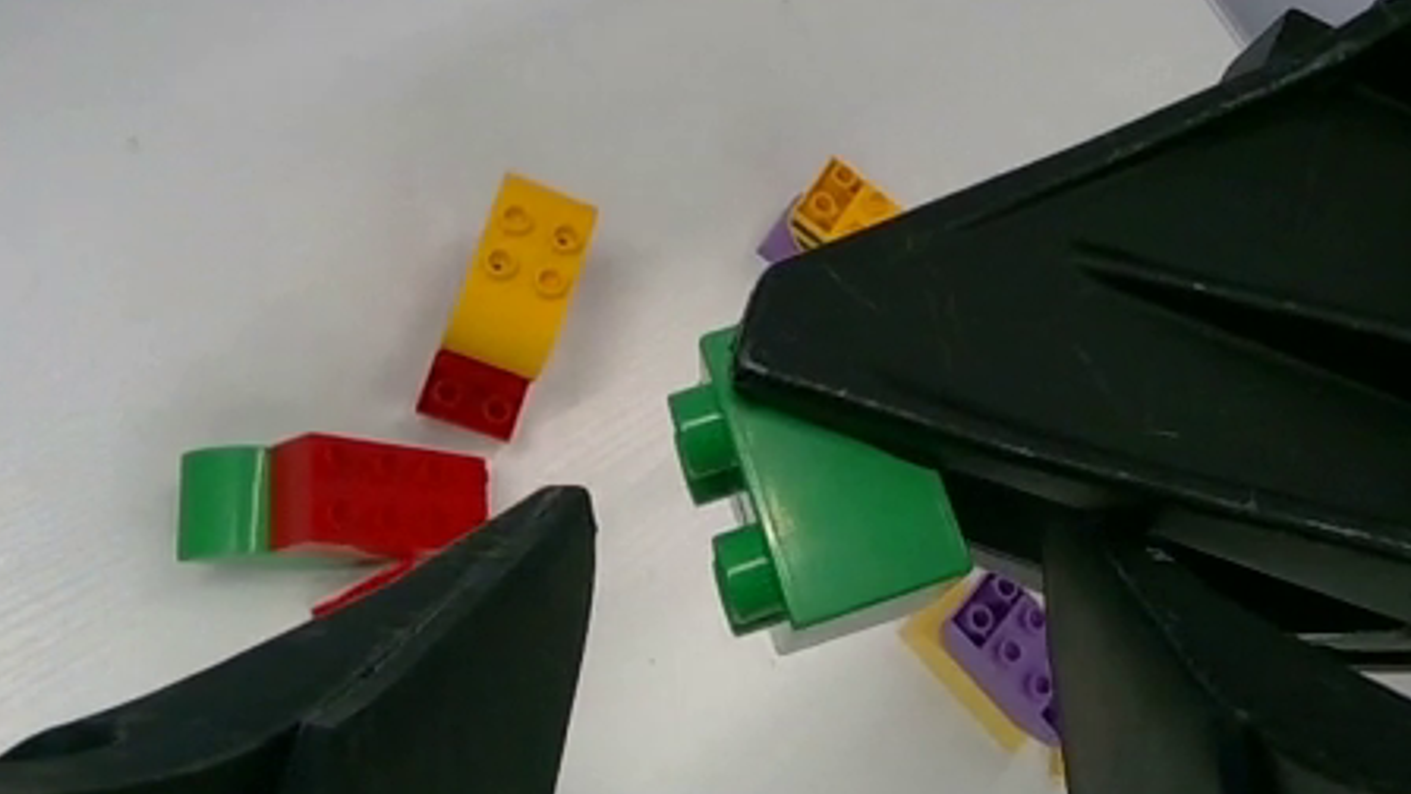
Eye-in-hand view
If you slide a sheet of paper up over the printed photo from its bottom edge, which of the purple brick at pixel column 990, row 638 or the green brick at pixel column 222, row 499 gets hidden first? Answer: The purple brick.
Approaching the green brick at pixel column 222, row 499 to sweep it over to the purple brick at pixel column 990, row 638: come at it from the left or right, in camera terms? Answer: Left.
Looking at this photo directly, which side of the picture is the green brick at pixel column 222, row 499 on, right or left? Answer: Left.
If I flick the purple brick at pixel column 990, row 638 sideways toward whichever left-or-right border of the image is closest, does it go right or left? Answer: Right.
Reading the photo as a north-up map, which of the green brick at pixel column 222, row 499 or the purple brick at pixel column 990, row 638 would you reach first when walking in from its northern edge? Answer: The green brick.
